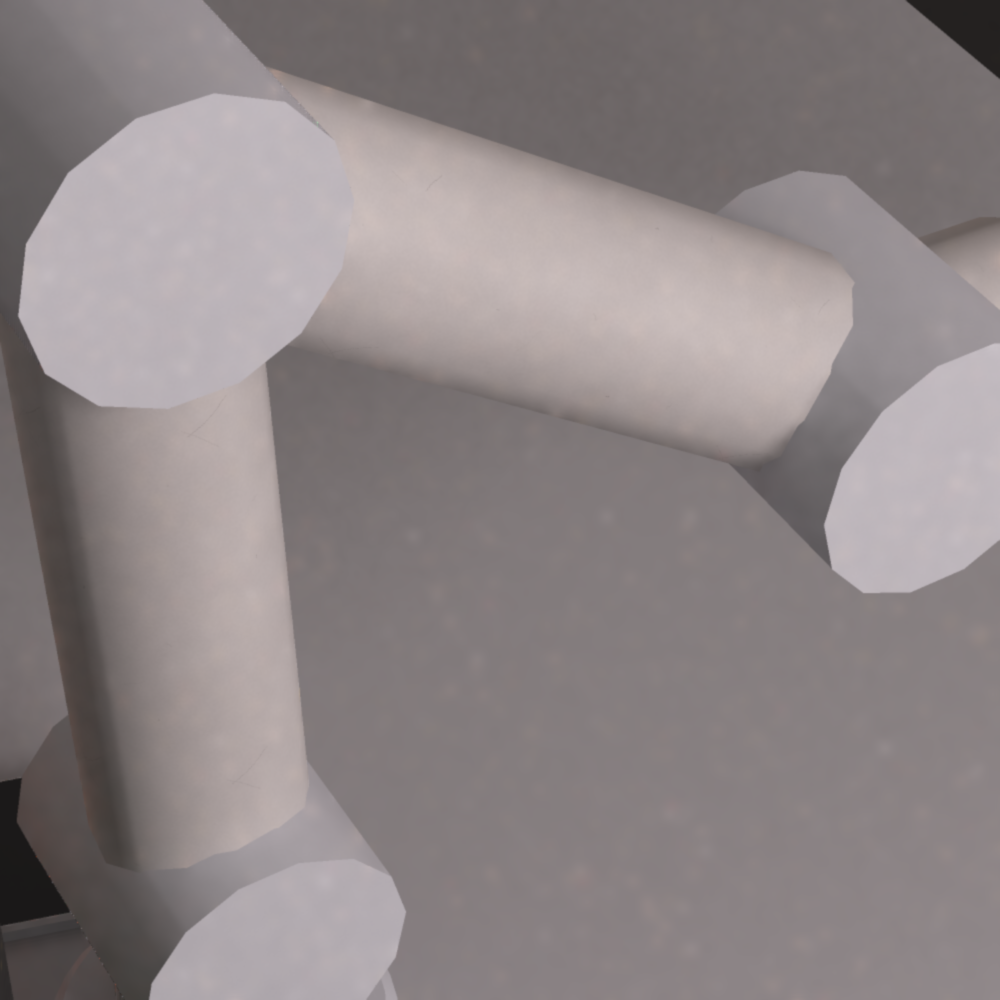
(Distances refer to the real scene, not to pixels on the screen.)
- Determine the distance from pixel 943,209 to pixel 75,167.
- 76.0 cm.
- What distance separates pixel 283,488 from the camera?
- 120.5 cm.
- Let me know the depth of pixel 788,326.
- 80.5 cm.
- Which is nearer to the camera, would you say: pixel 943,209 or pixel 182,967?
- Pixel 182,967.
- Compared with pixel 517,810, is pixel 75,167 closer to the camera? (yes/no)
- Yes.
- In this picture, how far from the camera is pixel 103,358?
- 69.7 cm.
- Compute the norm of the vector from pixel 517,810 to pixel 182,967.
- 24.2 cm.
